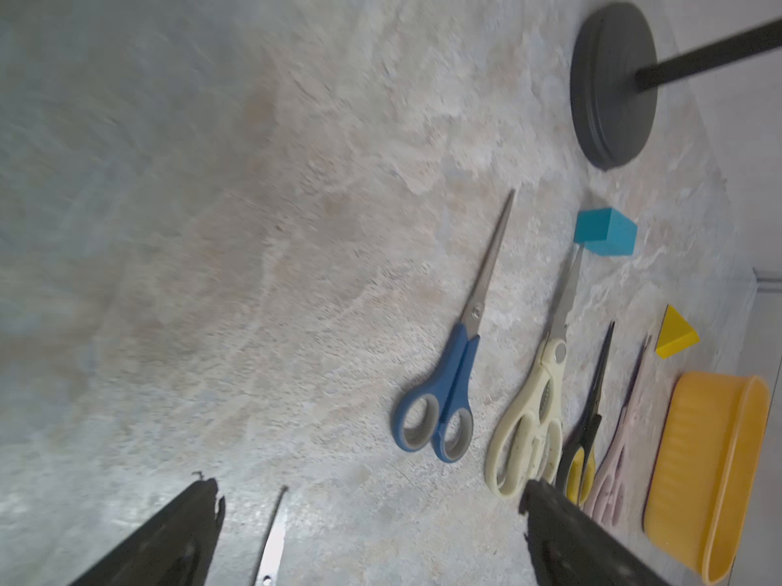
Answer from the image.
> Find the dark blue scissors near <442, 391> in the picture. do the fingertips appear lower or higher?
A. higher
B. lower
B. lower
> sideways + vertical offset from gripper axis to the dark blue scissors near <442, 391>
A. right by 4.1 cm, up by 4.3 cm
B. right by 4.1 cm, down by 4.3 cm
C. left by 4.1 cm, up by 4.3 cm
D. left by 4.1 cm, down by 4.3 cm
B. right by 4.1 cm, down by 4.3 cm
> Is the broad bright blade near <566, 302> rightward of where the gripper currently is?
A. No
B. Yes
B. Yes
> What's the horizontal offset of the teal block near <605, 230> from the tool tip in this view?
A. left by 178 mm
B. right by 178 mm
B. right by 178 mm
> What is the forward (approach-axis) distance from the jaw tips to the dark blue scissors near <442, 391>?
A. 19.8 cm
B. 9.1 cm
B. 9.1 cm
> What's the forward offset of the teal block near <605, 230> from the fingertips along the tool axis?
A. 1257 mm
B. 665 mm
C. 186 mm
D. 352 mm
C. 186 mm
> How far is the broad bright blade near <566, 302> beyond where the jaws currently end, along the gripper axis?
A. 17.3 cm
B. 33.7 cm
A. 17.3 cm
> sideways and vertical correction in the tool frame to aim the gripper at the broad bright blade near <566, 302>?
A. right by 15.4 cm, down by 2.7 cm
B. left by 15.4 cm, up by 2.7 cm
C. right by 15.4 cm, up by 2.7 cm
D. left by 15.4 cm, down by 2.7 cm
A. right by 15.4 cm, down by 2.7 cm
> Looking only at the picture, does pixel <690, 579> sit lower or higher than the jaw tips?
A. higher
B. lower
B. lower
